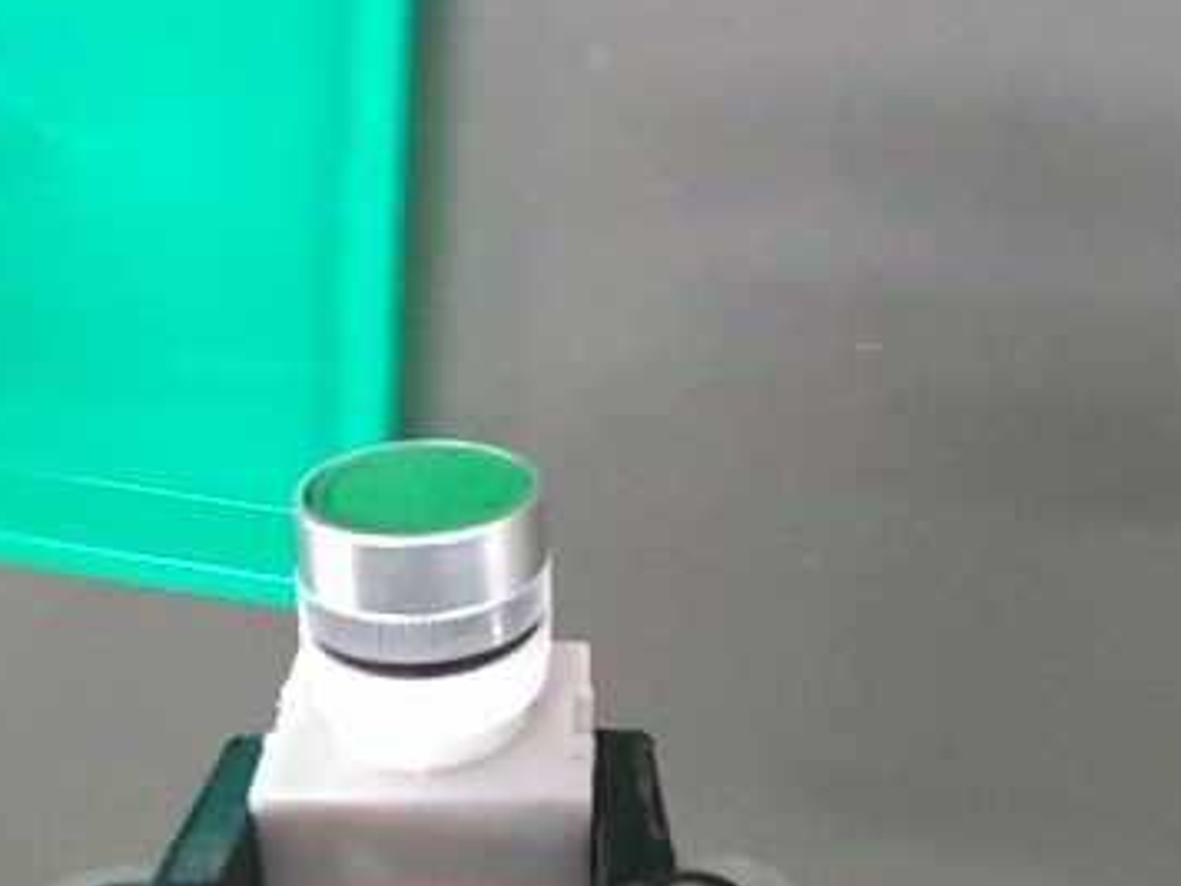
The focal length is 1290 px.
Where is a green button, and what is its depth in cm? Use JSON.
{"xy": [426, 486], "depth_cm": 14.2}
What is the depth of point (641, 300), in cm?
43.8
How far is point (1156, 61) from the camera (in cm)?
38.0
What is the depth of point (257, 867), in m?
0.142
